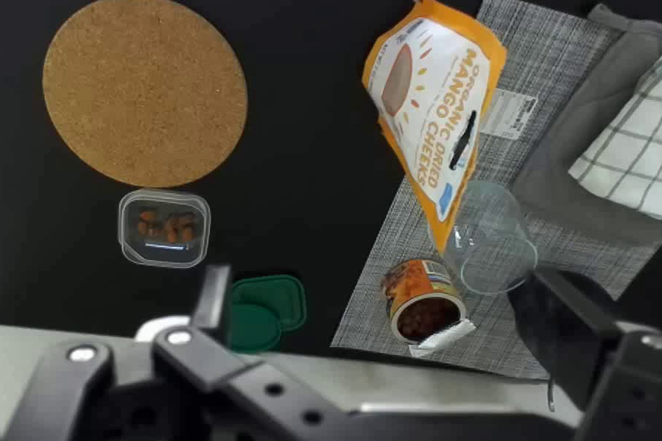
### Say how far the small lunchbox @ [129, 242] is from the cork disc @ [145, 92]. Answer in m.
Just about 0.177 m.

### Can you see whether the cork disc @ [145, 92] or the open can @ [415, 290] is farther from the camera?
The open can, I'd say.

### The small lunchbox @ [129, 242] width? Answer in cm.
Close to 9.8 cm.

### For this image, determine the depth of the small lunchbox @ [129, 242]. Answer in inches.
Roughly 23.4 in.

